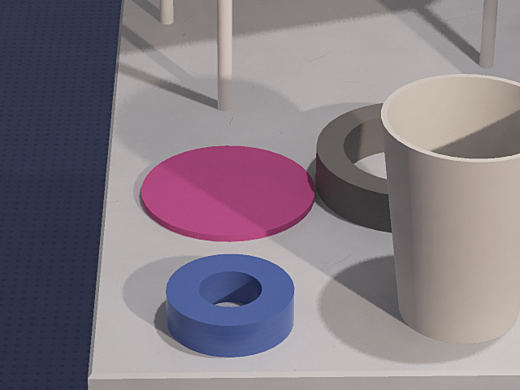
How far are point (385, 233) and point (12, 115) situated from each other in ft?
5.918

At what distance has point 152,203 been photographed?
110.9cm

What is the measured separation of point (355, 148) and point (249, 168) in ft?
0.205

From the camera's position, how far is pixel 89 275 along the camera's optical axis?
8.186 ft

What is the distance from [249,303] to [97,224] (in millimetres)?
1609

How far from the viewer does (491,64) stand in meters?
1.254

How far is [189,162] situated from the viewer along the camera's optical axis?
1147 millimetres

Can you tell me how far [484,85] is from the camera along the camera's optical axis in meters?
1.006

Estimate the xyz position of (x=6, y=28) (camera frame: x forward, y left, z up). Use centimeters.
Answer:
(307.3, 38.8, 25.4)

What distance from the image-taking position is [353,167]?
43.42 inches

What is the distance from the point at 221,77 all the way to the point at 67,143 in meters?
1.598

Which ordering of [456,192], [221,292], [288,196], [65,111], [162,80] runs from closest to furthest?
[456,192] → [221,292] → [288,196] → [162,80] → [65,111]

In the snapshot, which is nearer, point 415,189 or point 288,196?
point 415,189

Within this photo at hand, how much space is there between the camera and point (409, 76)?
1245 mm

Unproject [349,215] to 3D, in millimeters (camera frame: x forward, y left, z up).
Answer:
(1099, -49, -11)

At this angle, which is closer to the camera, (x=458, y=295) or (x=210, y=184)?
(x=458, y=295)

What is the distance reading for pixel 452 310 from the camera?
3.251ft

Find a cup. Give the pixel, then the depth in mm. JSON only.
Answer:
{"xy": [455, 204], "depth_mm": 950}
